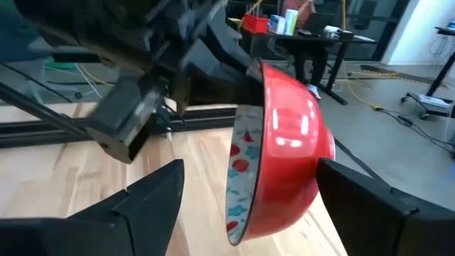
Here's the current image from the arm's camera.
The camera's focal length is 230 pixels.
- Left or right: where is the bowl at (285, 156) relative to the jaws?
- From what I can see, right.
